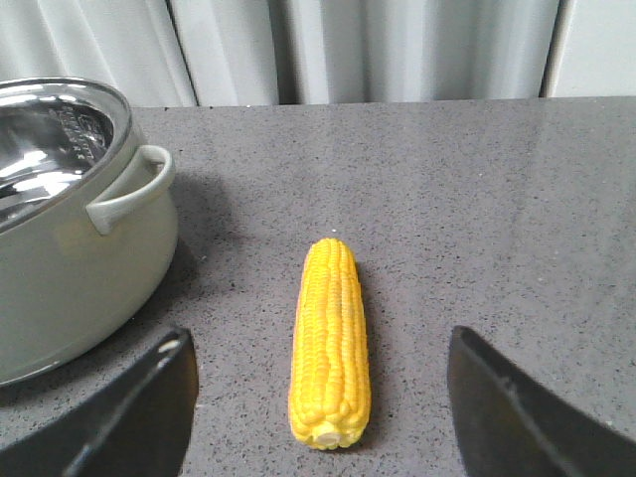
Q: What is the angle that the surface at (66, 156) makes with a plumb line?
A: 9°
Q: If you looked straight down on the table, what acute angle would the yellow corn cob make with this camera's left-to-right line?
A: 87°
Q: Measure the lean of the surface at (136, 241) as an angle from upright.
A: 5°
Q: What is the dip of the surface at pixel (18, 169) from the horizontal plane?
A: 57°
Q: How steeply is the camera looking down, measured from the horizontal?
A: 42°
